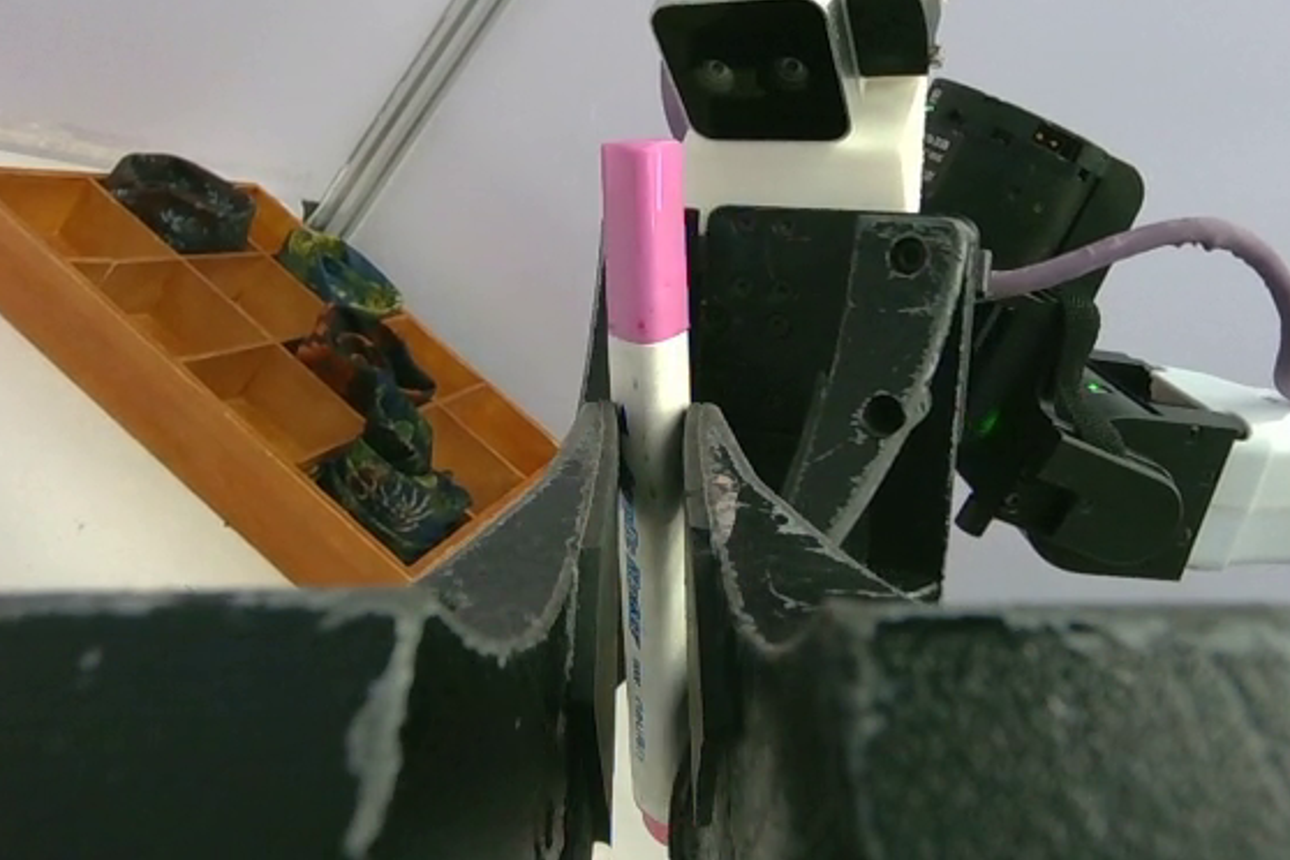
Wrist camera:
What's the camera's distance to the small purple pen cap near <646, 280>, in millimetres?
134 mm
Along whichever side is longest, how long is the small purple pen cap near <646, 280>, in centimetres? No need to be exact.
3 cm
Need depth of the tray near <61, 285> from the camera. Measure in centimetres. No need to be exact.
48 cm
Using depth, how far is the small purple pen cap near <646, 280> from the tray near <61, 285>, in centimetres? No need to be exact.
47 cm
